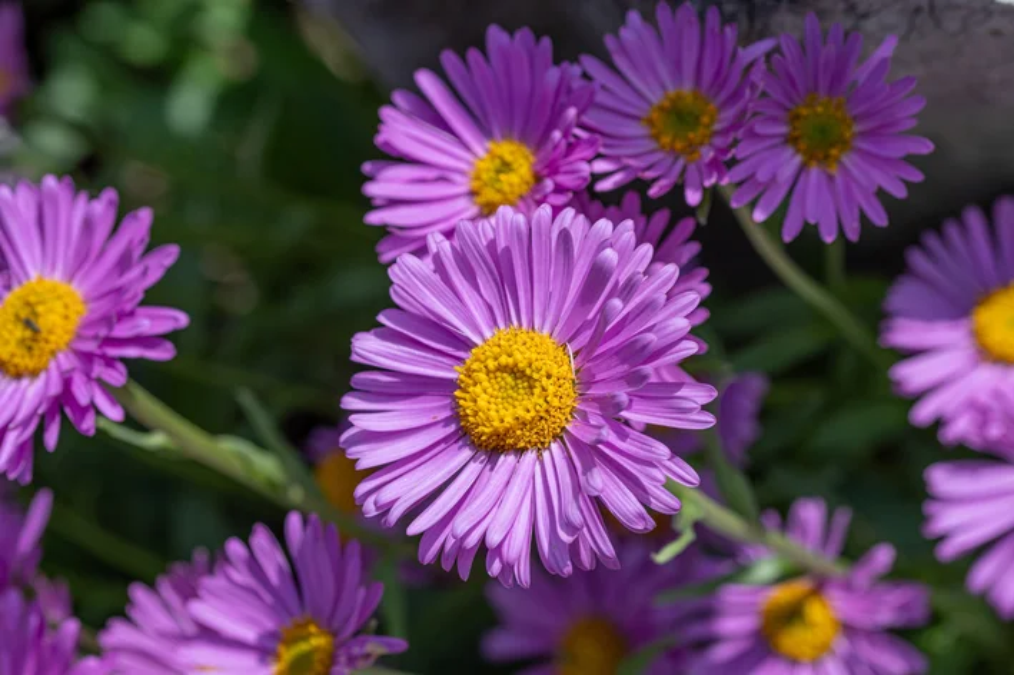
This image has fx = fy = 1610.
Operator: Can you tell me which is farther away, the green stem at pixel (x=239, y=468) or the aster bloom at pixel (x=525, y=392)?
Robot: green stem
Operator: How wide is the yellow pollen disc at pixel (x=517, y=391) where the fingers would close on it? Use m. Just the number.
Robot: 0.013
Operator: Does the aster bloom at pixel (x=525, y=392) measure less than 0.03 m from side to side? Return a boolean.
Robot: false
